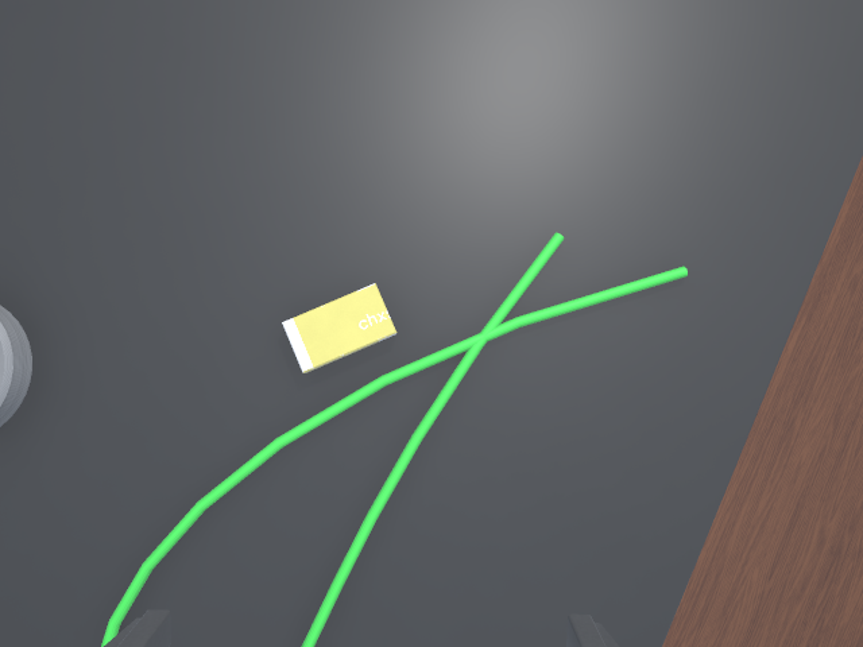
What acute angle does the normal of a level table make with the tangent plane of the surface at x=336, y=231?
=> 90°.
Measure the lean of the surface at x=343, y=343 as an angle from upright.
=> 90°.
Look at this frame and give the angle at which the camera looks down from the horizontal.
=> 85°.
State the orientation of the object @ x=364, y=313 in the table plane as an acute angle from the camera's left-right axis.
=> 23°.
